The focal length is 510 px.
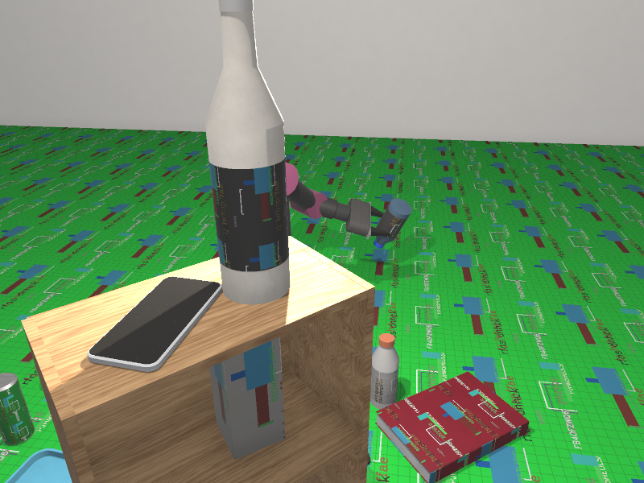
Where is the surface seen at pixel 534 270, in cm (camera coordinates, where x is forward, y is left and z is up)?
(155.1, -64.7, -8.7)

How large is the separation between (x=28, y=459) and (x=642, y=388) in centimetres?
121.9

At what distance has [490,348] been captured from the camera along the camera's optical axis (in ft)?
3.973

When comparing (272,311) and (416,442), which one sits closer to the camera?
(272,311)

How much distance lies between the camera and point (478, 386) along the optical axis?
41.24 inches

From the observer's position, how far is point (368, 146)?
2.818m

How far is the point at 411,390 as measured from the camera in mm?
1085

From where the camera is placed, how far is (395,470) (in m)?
0.901

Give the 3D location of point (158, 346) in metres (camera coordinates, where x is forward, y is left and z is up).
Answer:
(0.466, 0.149, -0.096)

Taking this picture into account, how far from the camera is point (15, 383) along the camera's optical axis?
923mm

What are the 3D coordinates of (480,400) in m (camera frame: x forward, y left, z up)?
(1.012, -0.315, -0.315)

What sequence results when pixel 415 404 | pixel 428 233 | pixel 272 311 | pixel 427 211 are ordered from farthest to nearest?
pixel 427 211 → pixel 428 233 → pixel 415 404 → pixel 272 311

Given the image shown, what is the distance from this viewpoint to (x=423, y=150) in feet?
8.984

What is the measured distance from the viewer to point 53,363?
45.9 centimetres

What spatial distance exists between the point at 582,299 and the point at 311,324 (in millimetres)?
1014

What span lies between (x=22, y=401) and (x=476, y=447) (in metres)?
0.832

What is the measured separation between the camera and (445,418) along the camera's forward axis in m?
0.971

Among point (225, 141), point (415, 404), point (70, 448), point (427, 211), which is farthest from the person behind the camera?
point (427, 211)

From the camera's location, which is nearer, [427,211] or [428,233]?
[428,233]

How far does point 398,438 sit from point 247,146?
681 mm

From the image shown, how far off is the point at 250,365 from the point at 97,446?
22.4cm

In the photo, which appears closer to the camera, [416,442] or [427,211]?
[416,442]

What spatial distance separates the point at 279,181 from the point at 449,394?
27.84 inches
